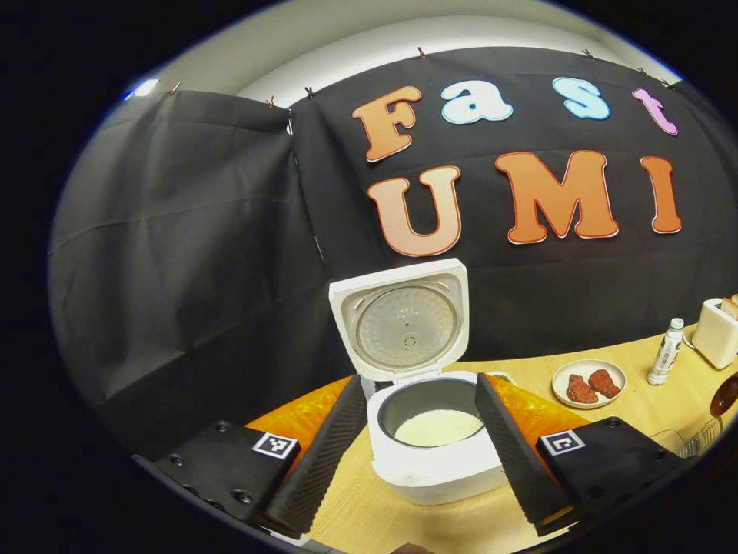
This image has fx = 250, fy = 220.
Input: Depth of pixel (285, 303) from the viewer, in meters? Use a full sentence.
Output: Looking through the camera, pixel (285, 303) is about 0.815 meters away.
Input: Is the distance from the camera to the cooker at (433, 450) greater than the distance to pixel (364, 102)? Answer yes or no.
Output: no
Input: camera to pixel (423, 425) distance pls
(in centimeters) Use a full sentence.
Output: The depth of pixel (423, 425) is 42.0 centimeters.
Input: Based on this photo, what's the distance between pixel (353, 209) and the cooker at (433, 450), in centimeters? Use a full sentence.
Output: The distance from pixel (353, 209) to the cooker at (433, 450) is 89.5 centimeters.
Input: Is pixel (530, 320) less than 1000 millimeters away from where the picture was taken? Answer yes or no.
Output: yes
